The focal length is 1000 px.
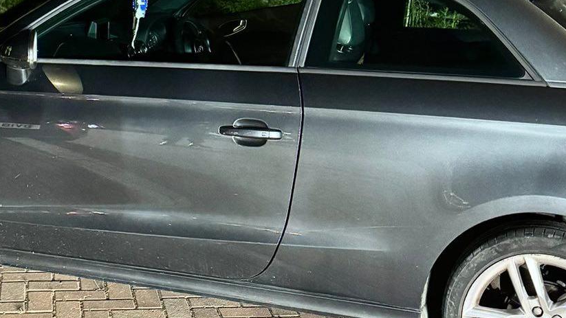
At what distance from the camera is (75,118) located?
4.36 meters

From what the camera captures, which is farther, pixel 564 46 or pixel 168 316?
pixel 168 316

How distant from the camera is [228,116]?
4.14m

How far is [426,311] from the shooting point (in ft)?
13.9

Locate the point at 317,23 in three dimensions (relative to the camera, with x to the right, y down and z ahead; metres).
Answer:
(0.14, -0.57, 4.21)

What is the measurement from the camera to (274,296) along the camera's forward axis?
4.32 metres

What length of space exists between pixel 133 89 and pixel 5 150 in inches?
27.6

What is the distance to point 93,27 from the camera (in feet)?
15.8

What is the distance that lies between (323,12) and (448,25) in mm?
527

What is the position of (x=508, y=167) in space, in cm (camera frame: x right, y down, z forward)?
(86, 3, 387)

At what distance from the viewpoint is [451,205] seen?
396 centimetres

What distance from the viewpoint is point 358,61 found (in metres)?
4.18

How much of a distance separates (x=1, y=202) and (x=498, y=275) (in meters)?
2.25

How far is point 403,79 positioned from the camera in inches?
159

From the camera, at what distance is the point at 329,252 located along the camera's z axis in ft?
13.7

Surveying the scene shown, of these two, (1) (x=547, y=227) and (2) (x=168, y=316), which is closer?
(1) (x=547, y=227)

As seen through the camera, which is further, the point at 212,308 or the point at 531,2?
the point at 212,308

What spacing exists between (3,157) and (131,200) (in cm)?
66

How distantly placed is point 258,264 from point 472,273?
90cm

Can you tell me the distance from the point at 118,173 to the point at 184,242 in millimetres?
418

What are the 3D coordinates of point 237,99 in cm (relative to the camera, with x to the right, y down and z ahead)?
(-19, -25, 414)
